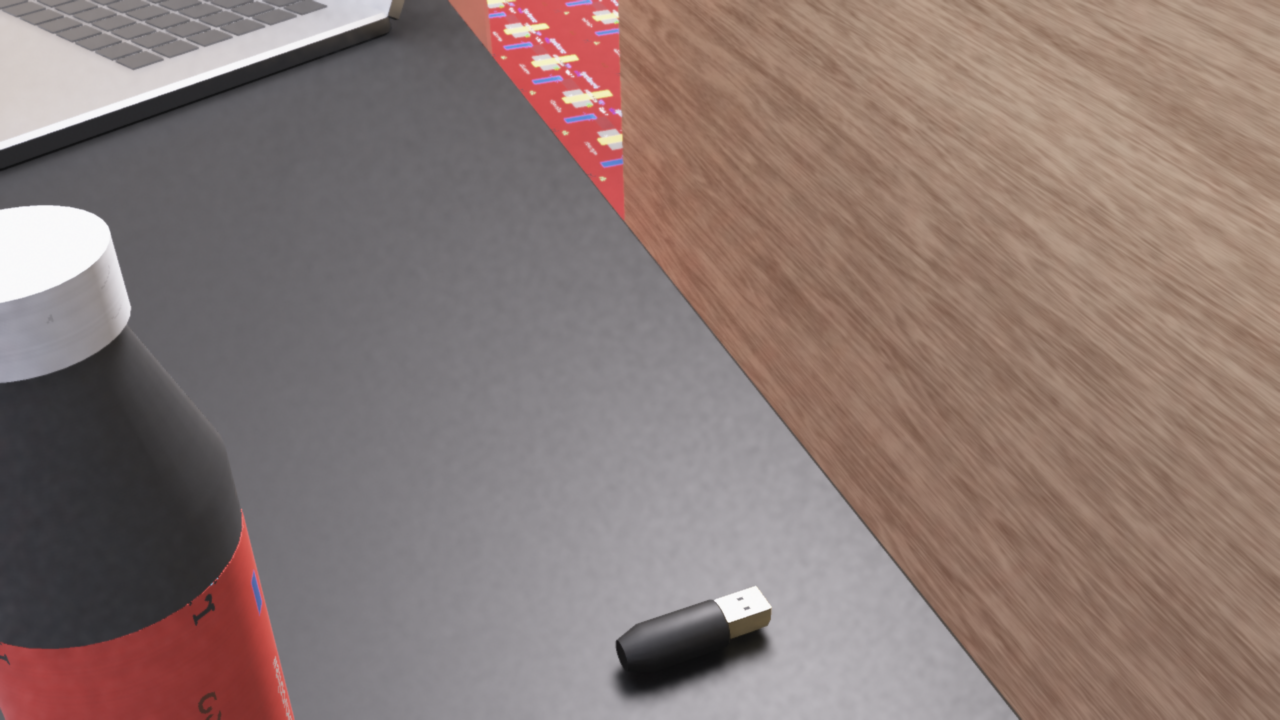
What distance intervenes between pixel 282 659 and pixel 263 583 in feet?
0.094

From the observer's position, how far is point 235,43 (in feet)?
2.087

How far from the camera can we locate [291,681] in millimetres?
313

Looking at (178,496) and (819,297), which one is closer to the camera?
(178,496)

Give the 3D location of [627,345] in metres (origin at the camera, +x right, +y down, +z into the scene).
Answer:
(-0.004, -0.005, 0.430)

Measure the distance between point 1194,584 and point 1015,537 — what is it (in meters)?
0.143

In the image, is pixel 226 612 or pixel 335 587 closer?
pixel 226 612

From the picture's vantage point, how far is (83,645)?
0.678ft

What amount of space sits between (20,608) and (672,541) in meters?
0.182

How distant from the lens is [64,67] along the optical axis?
615mm

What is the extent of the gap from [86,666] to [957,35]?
0.577m

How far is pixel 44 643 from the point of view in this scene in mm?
206

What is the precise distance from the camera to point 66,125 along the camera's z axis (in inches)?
22.16

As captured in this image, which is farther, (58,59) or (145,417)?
(58,59)

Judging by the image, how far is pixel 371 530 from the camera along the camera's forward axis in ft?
1.172

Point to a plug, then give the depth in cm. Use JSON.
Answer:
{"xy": [691, 631], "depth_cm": 31.0}

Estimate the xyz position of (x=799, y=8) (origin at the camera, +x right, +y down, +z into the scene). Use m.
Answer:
(0.102, -0.226, 0.841)

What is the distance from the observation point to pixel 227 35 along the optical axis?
643 millimetres
